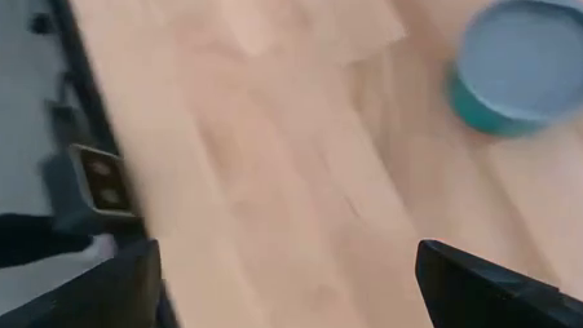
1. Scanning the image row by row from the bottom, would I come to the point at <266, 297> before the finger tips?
yes
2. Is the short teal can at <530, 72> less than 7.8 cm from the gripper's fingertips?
no
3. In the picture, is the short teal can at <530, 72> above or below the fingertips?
above
